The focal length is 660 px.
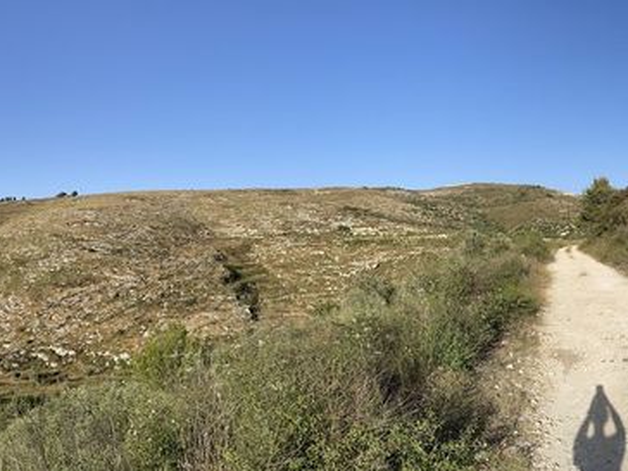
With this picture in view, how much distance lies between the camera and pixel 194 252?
240 ft

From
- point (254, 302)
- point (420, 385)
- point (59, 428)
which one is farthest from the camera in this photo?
point (254, 302)

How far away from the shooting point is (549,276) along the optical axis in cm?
2030

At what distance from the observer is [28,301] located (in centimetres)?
5701

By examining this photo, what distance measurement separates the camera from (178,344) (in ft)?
71.9

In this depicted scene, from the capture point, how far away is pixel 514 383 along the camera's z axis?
9.74 m

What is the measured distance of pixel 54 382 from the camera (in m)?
42.3

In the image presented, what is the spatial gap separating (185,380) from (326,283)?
5005 cm

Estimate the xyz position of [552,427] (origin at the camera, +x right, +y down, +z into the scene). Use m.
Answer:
(2.94, 2.35, 8.02)

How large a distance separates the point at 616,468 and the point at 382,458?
2772 millimetres

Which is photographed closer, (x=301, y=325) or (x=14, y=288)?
(x=301, y=325)

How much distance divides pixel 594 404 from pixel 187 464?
5.72 metres

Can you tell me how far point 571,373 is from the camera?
32.8 feet

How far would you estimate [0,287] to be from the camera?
60.7 m

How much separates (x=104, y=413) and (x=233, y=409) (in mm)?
2039

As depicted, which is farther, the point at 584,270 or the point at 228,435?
the point at 584,270

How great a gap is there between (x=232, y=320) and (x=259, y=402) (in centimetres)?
4275

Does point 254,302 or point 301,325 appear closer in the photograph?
point 301,325

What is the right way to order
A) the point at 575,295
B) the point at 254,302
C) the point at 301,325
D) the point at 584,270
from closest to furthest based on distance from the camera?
the point at 301,325 → the point at 575,295 → the point at 584,270 → the point at 254,302

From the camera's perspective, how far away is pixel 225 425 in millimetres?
5717

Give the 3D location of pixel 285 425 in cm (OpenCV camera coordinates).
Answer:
(-24, 164, 570)

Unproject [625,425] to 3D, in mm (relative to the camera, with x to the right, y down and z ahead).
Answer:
(3695, 2251, 7722)

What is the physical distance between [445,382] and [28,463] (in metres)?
5.19
